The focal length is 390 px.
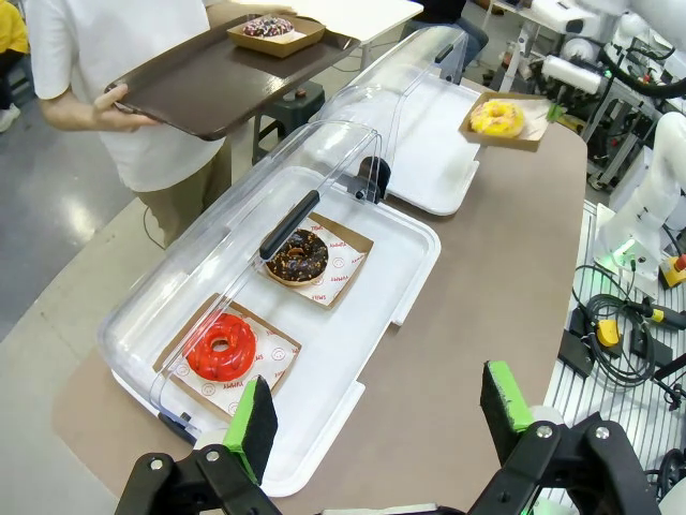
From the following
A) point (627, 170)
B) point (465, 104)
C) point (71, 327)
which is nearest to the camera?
point (465, 104)

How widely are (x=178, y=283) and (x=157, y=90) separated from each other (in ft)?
1.002

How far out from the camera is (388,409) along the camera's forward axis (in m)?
0.477

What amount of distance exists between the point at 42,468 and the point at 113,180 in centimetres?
142.2

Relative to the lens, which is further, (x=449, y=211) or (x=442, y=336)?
(x=449, y=211)

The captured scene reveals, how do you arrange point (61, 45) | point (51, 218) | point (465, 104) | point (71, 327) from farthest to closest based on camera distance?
point (51, 218) > point (71, 327) > point (465, 104) > point (61, 45)

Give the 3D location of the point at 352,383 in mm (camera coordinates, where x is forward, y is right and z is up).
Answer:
(463, 11, -148)

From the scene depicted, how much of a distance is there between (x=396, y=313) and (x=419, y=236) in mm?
150

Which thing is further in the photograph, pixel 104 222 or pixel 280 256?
pixel 104 222

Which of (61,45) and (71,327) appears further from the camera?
(71,327)

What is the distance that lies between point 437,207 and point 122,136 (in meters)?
0.600

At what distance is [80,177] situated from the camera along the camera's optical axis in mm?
1739

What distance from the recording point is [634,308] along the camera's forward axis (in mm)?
738

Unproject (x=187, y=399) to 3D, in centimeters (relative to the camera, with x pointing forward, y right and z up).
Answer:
(43.2, -19.2, -16.8)

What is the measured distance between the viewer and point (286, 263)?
55.2cm

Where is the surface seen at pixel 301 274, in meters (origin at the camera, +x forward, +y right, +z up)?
(0.543, -0.058, -0.015)

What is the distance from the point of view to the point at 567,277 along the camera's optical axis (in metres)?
0.621

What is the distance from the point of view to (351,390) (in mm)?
459

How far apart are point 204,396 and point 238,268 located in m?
0.187

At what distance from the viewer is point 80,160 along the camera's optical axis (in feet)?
5.949

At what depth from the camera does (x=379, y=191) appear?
605mm

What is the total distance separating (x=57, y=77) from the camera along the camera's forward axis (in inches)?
18.27

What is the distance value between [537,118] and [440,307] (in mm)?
353
